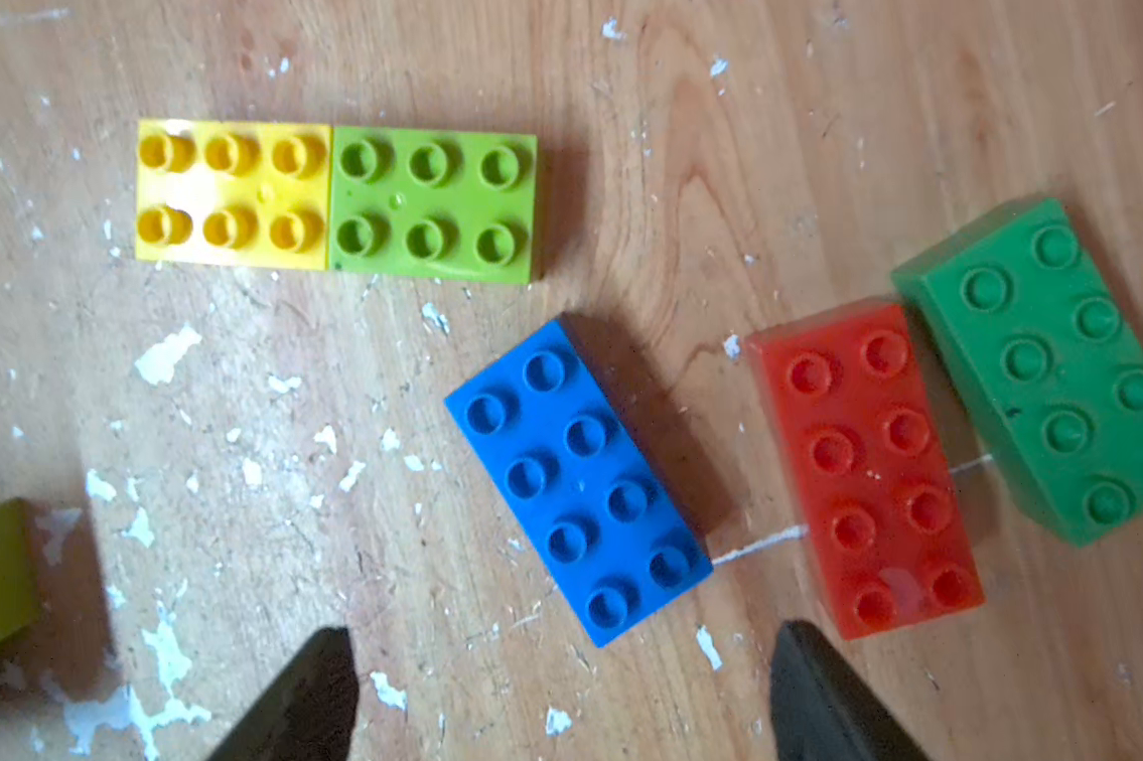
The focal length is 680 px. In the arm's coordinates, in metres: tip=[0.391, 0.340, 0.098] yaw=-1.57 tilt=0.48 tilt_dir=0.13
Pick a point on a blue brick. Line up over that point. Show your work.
Blue brick: at (580, 480)
Where the gripper would land: (589, 522)
Gap right in the image ~ -0.002 m
Gap up in the image ~ 0.009 m
Image right, in the arm's axes = (cos(yaw), sin(yaw)) = (cos(-1.57), sin(-1.57)) = (0.001, -1.000)
Image up, in the arm's axes = (-sin(yaw), cos(yaw)) = (1.000, 0.001)
Move = gap right * image right + gap up * image up = -0.002 * (0.001, -1.000) + 0.009 * (1.000, 0.001) = (0.009, 0.002) m
Goal = tip + move = (0.391, 0.340) + (0.009, 0.002) = (0.400, 0.342) m
Length of the move = sqrt(0.009**2 + 0.002**2) = 0.009 m
Lined up before moving (within 0.02 m)? 0.009 < 0.02, so yes
